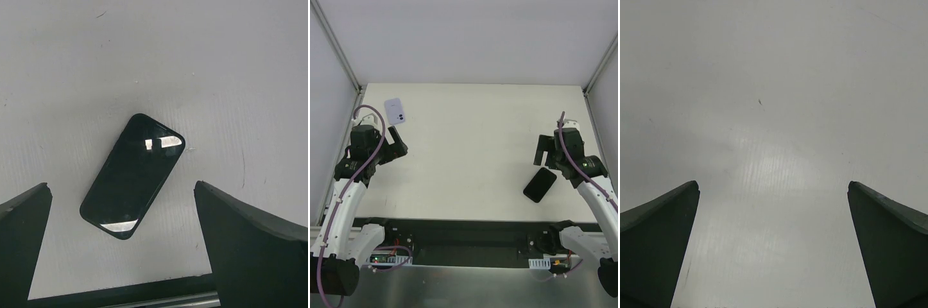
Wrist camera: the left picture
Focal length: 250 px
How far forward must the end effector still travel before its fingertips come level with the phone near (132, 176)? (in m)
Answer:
0.098 m
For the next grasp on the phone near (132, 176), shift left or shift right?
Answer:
right
